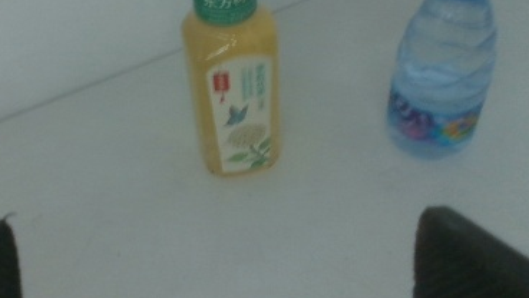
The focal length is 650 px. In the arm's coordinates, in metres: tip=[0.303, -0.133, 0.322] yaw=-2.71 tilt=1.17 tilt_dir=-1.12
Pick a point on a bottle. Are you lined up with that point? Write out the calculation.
Bottle: pixel (230, 25)
Where the gripper would land if lowered vertically: below the picture
Gap right in the picture ~ 0.007 m
Gap up in the picture ~ 0.250 m
Picture right, in the arm's axes = (cos(yaw), sin(yaw)) = (cos(-2.71), sin(-2.71)) = (-0.908, -0.418)
Picture up, in the arm's axes = (-sin(yaw), cos(yaw)) = (0.418, -0.908)
Move = gap right * picture right + gap up * picture up = 0.007 * (-0.908, -0.418) + 0.250 * (0.418, -0.908) = (0.098, -0.230) m
Goal = tip + move = (0.303, -0.133) + (0.098, -0.230) = (0.401, -0.363) m
Length of the move = sqrt(0.098**2 + (-0.230)**2) = 0.250 m
Lined up (within 0.02 m)? 0.250 >= 0.02, so no
